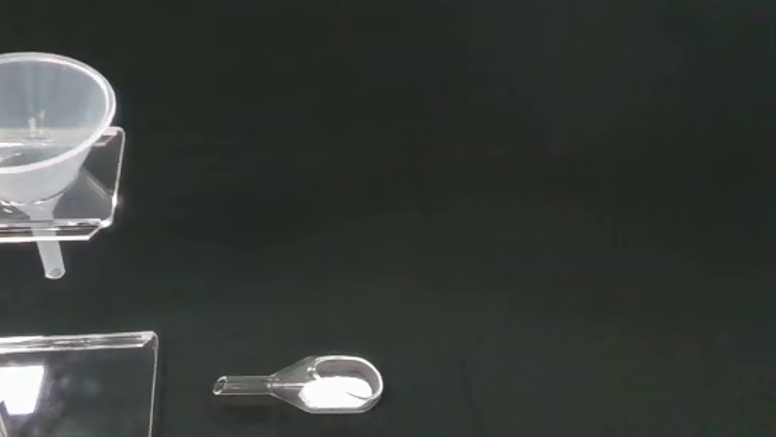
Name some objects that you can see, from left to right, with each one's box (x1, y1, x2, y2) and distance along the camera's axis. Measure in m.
clear glass weighing scoop: [213, 355, 383, 414], 0.566 m
white powder: [300, 376, 373, 409], 0.563 m

